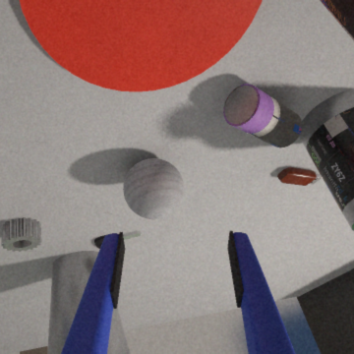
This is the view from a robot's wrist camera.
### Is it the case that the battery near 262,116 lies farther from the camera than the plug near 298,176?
No

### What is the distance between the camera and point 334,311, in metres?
0.881

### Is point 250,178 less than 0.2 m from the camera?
No

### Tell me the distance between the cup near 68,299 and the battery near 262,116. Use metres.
0.245

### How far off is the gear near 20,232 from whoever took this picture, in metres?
0.264

